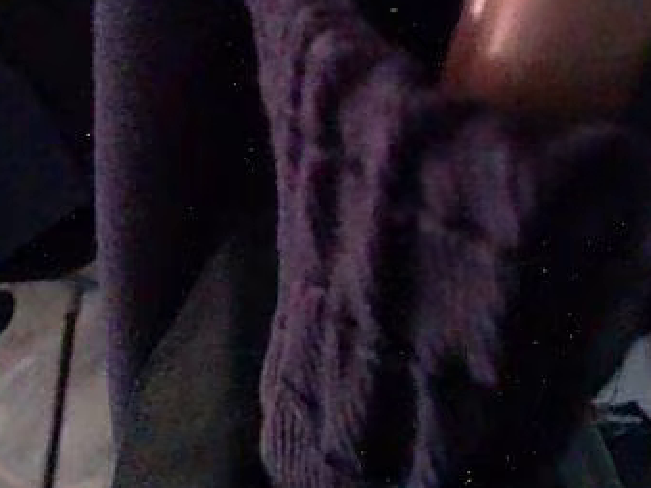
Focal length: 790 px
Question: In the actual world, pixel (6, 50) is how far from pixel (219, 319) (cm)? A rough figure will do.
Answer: approx. 37 cm

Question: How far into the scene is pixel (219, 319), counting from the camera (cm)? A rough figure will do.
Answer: approx. 7 cm

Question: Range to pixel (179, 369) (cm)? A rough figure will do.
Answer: approx. 6 cm

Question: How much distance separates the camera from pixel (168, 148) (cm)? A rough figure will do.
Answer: approx. 8 cm

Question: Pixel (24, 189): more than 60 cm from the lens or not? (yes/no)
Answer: no

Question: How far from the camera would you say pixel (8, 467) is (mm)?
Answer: approx. 1049 mm

